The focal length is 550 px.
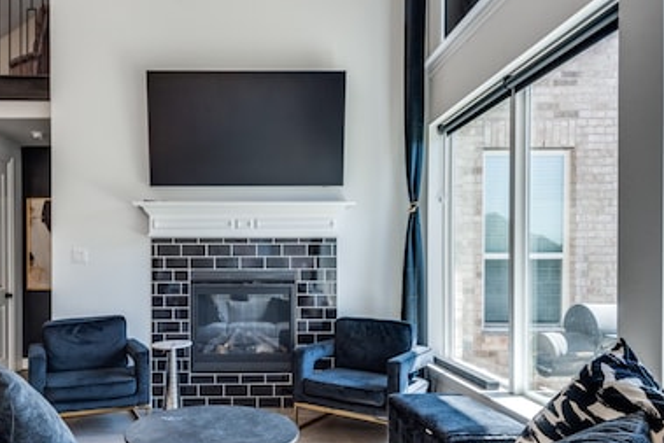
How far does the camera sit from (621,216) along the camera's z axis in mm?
2442

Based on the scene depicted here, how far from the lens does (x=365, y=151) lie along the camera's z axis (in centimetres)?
478

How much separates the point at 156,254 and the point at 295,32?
7.10 ft

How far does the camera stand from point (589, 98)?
294 centimetres

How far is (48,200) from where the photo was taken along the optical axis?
5897 millimetres

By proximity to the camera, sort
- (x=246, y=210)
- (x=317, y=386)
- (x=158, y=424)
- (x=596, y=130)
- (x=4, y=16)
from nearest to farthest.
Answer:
(x=158, y=424), (x=596, y=130), (x=317, y=386), (x=246, y=210), (x=4, y=16)

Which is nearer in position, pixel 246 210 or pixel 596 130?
pixel 596 130

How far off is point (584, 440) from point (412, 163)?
11.8 feet

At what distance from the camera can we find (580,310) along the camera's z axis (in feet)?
9.57

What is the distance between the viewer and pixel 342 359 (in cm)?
422

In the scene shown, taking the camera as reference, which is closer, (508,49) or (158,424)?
(158,424)

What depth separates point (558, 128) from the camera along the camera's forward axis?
320 cm

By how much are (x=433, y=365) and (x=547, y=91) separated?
2.18 meters

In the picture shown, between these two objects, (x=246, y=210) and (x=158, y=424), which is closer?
(x=158, y=424)

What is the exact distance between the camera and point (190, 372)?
4.36 metres

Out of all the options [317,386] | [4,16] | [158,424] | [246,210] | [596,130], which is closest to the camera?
[158,424]

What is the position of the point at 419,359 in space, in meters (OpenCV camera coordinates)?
(0.58, 0.95, 3.79)

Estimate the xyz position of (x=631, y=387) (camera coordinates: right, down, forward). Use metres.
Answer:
(0.69, 0.40, 1.38)

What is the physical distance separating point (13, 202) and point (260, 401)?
11.7 feet

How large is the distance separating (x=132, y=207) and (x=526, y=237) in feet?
9.75

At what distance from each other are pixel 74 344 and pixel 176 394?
2.81ft

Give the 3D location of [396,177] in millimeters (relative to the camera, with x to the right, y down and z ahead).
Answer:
(514, -350, 4803)

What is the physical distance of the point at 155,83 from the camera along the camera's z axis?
439 cm
